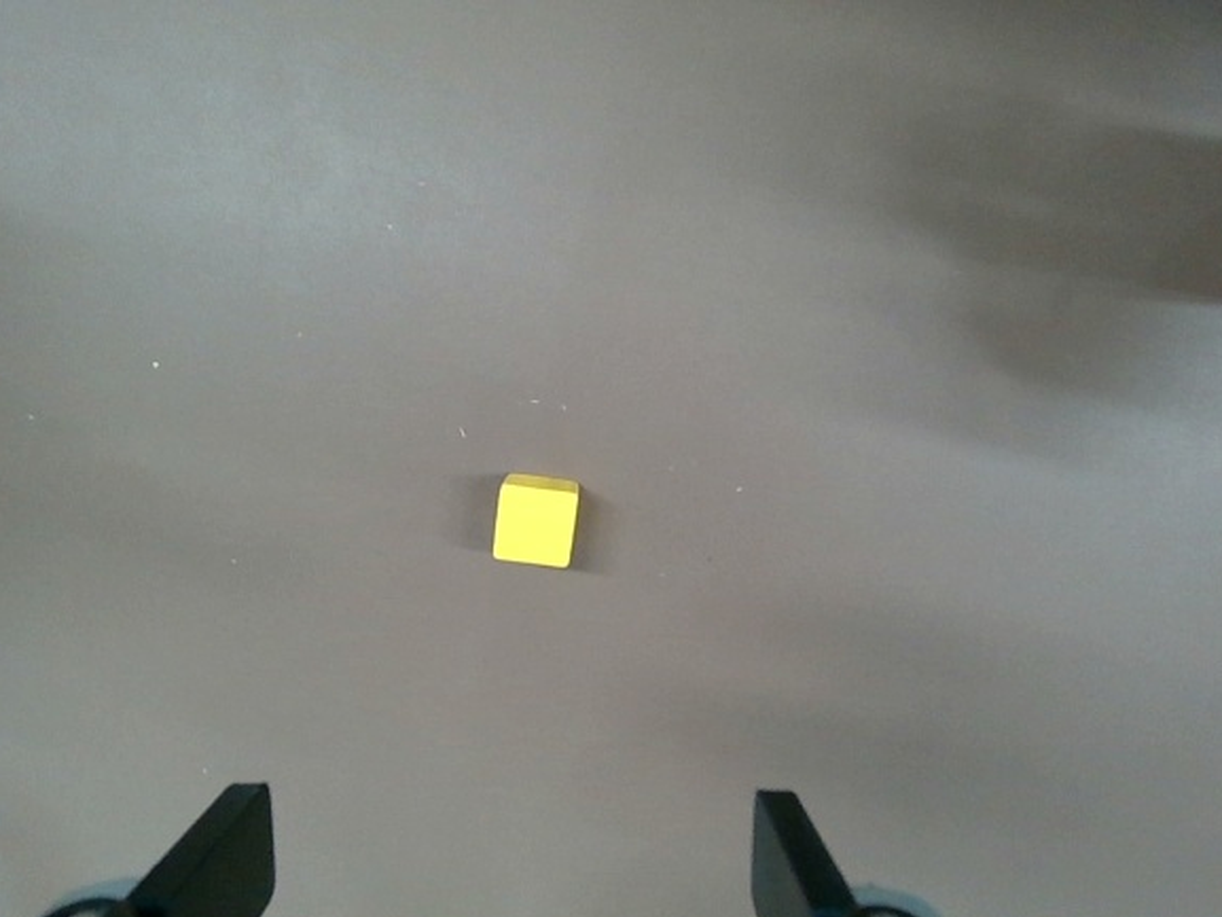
<question>The yellow block width, in inches? Answer in JSON.</question>
<answer>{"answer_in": 2.0}</answer>
